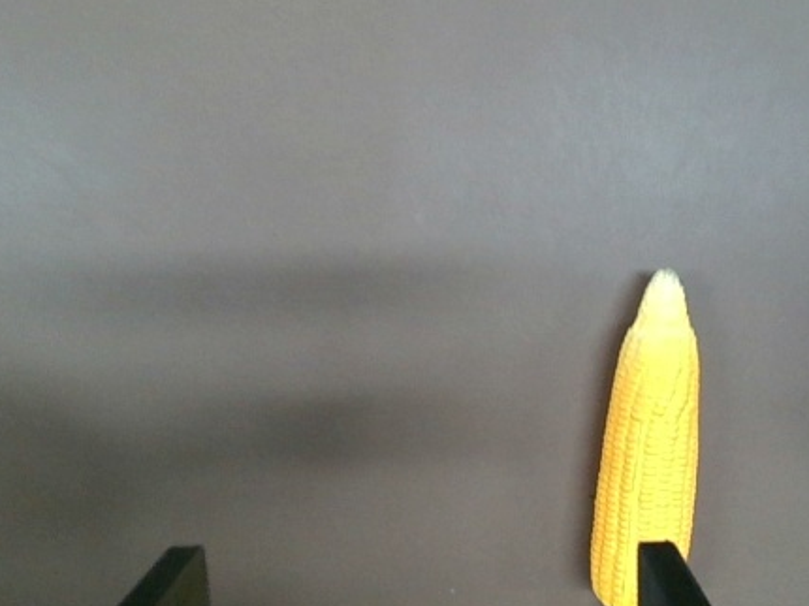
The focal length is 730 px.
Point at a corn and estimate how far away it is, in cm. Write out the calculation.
Position in the image: (650, 441)
Edges: (602, 460), (694, 468)
Size in the image = √((694 − 602)² + (468 − 460)²) = 92 px
Real size ≈ 4.6 cm
Depth = focal length × real size / size in the image = 730 × 4.6 / 92 = 36.5 cm
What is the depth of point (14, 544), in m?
0.413
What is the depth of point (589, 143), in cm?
37.6
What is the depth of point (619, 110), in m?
0.373
